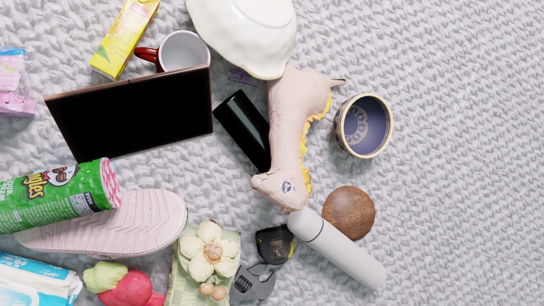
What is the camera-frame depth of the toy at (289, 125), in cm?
62.0
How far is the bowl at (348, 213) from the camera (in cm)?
72.6
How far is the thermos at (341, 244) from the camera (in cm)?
68.9
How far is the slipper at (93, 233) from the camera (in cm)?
56.8
